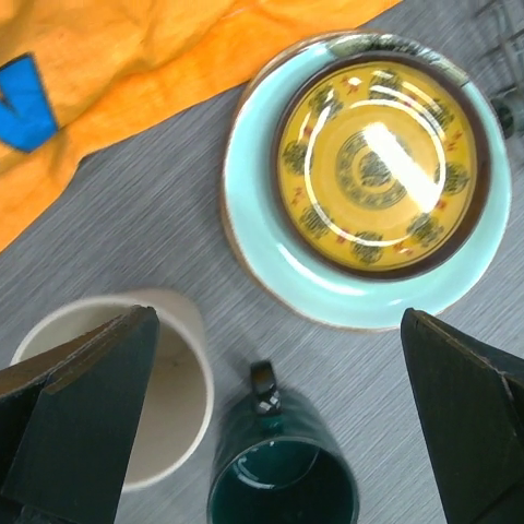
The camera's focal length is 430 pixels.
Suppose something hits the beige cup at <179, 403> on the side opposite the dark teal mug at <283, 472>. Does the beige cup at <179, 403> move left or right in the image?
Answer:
right
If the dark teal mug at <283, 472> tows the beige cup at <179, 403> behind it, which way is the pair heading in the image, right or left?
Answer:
right
